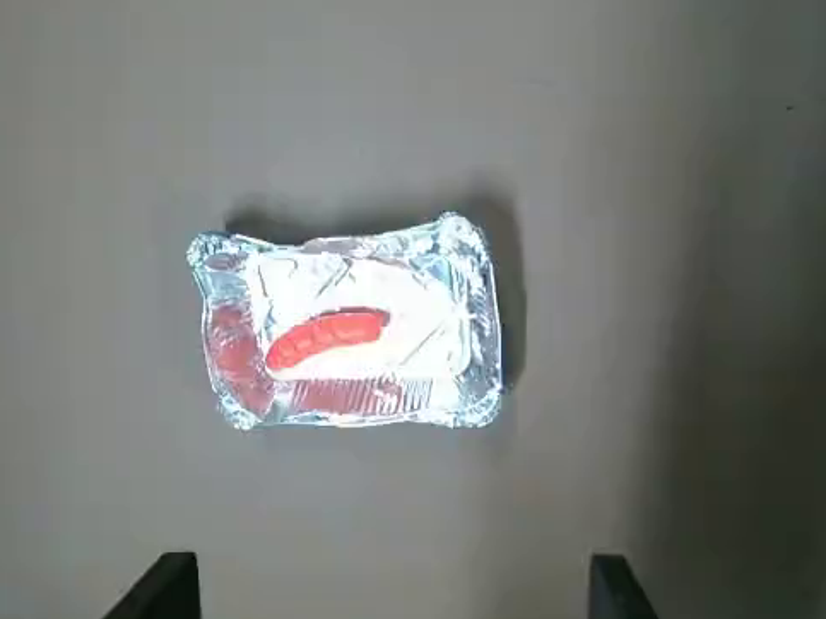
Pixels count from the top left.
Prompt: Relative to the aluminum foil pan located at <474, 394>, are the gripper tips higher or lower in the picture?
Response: lower

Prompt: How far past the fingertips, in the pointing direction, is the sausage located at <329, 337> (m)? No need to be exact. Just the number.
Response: 0.37

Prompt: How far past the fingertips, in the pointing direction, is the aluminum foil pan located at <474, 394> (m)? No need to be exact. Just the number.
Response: 0.35

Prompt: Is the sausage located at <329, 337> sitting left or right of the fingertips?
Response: left

